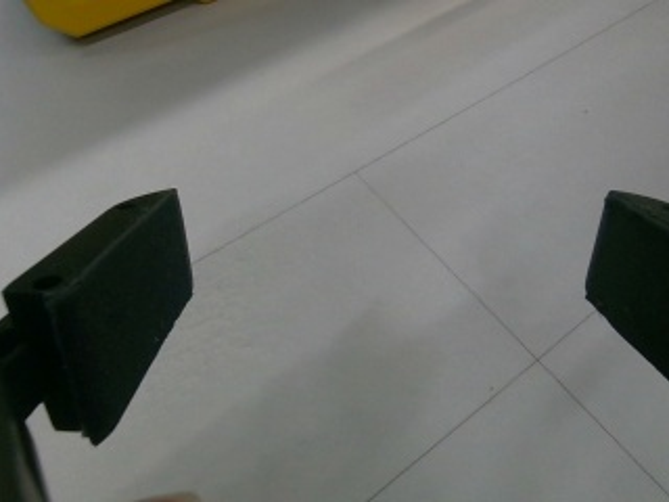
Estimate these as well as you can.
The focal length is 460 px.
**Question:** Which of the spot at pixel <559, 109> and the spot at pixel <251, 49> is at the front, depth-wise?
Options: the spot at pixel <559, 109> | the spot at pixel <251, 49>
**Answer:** the spot at pixel <559, 109>

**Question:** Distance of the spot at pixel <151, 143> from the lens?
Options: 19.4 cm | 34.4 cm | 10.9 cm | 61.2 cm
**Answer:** 19.4 cm

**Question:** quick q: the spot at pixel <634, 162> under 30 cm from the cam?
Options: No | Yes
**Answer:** Yes

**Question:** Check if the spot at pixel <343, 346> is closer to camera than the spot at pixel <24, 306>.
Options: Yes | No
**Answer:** No

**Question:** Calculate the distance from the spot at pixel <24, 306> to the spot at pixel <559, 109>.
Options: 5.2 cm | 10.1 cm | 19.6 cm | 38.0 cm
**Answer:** 19.6 cm

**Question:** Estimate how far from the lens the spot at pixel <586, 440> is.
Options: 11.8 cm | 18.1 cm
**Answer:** 11.8 cm

